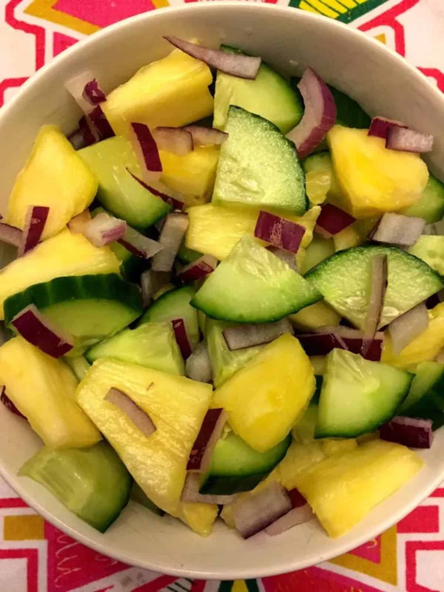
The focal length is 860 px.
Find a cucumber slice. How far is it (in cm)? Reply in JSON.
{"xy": [81, 307], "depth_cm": 19.9}
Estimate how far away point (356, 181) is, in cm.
21.0
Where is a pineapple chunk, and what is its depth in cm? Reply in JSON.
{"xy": [168, 436], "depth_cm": 20.2}
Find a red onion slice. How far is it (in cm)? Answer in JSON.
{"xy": [219, 58], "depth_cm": 21.3}
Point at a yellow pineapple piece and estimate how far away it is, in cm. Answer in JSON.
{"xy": [355, 482], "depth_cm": 20.5}
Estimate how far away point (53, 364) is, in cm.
20.7
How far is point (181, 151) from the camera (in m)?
0.210
